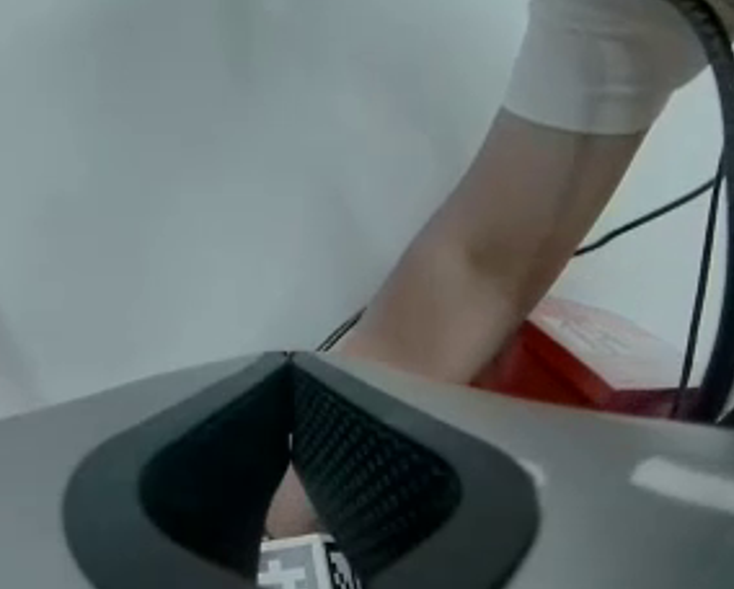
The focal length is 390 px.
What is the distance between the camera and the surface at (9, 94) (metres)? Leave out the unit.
0.196
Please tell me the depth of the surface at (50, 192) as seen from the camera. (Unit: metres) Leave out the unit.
0.241
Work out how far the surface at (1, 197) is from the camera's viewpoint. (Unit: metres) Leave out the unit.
0.227
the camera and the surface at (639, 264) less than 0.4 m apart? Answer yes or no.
no
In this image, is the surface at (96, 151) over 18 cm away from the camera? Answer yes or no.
yes
